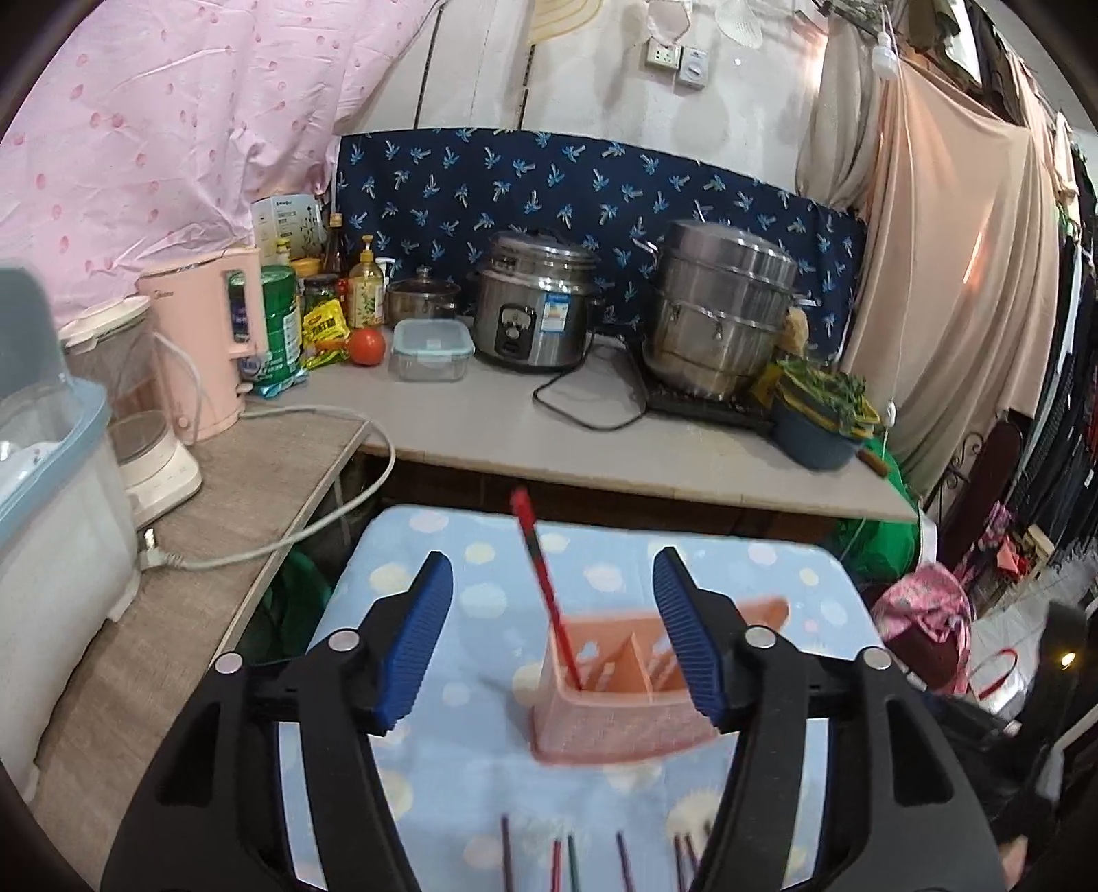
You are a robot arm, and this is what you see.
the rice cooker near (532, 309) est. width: 0.227 m
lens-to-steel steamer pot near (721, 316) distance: 0.668 m
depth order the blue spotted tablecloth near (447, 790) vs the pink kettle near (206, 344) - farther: the pink kettle
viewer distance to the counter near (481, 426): 0.647 m
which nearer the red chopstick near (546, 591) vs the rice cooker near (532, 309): the red chopstick
